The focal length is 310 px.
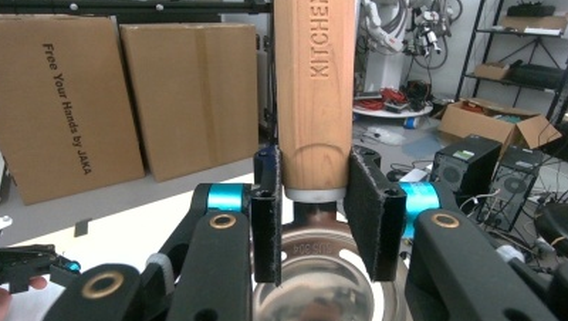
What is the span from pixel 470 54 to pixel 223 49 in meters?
2.365

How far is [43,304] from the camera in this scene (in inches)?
16.17

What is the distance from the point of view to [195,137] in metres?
1.923

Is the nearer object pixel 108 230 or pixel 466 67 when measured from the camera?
pixel 108 230

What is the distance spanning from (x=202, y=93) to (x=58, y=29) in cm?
73.6

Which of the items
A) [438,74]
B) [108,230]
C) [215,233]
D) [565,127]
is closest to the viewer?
[215,233]

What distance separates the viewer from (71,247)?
51.4 centimetres

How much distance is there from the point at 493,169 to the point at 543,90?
1.239 m

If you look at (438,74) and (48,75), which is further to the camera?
(438,74)

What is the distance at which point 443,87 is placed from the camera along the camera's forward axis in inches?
123.82

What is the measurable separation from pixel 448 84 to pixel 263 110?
199.7 cm

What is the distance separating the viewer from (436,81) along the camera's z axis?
3.187 metres

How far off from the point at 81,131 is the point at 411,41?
2.609 meters

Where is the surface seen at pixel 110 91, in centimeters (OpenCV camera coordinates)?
(-93.6, -37.0, 164.1)

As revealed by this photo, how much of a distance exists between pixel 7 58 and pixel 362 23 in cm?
251.3

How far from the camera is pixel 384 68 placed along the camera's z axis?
286.7 centimetres

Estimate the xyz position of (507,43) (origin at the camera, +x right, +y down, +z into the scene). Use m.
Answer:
(1.940, -1.017, 2.672)

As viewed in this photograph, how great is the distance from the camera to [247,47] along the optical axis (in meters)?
1.914

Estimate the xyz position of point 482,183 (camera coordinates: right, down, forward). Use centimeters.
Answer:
(102.8, 12.2, 159.9)

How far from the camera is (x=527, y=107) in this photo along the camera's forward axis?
2563 millimetres

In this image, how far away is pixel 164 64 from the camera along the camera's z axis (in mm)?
1668

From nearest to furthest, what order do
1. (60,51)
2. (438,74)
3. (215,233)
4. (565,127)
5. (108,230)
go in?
1. (215,233)
2. (108,230)
3. (60,51)
4. (565,127)
5. (438,74)

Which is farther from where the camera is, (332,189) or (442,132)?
(442,132)
